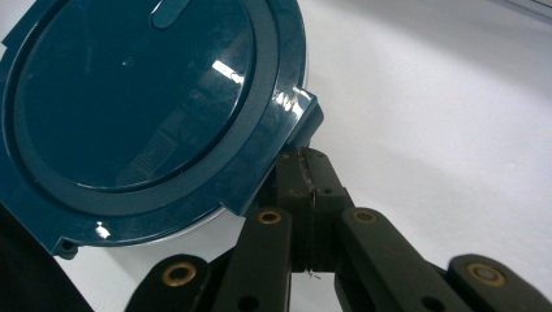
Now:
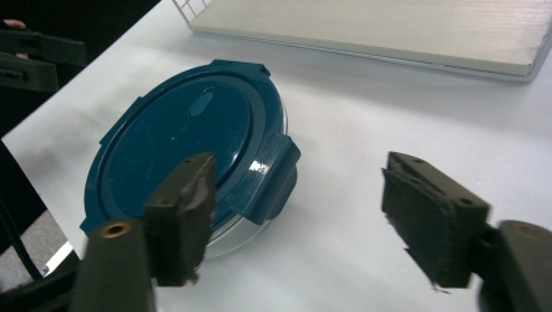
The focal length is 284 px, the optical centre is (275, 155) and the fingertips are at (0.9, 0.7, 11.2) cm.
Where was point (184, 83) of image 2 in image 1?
out of view
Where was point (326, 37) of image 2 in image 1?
out of view
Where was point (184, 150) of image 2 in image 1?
[144, 83]
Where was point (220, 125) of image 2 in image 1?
[200, 52]
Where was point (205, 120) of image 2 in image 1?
[178, 37]
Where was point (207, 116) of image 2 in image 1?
[182, 31]
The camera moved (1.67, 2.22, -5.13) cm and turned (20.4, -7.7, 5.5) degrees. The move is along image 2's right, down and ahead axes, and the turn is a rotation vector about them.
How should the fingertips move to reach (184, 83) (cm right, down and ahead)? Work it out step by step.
Match in image 1: out of view, so can't triangulate
Estimated depth: about 21.9 cm
Right of the camera = (x - centre x) * depth / focal length = (184 - 275) * 21.9 / 284 = -7.0 cm
Down from the camera = (y - centre y) * depth / focal length = (83 - 155) * 21.9 / 284 = -5.6 cm
Offset = (right, down, depth) - fingertips = (-7.0, -5.6, 21.9) - (0.9, 0.7, 11.2) = (-7.9, -6.3, 10.7) cm
If I closed now, would that point be between the fingertips? no
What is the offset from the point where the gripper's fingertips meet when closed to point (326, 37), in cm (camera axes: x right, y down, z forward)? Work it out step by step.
Match in image 1: out of view, so can't triangulate
Estimated depth: about 27.9 cm
Right of the camera = (x - centre x) * depth / focal length = (326 - 275) * 27.9 / 284 = 5.0 cm
Down from the camera = (y - centre y) * depth / focal length = (37 - 155) * 27.9 / 284 = -11.6 cm
Offset = (right, down, depth) - fingertips = (5.0, -11.6, 27.9) - (0.9, 0.7, 11.2) = (4.1, -12.3, 16.7) cm
If I closed now, would that point be between the fingertips? no
